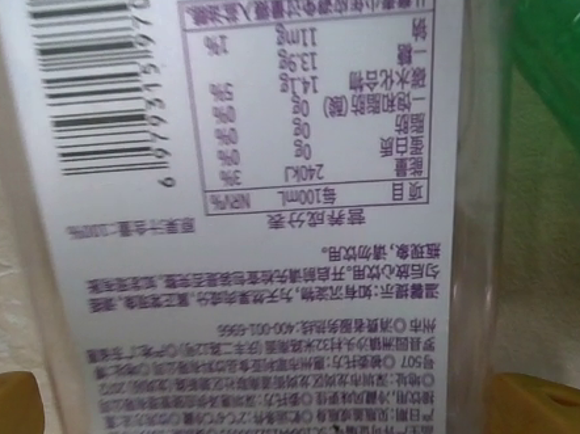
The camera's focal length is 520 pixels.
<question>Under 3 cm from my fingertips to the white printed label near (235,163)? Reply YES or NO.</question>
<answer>NO</answer>
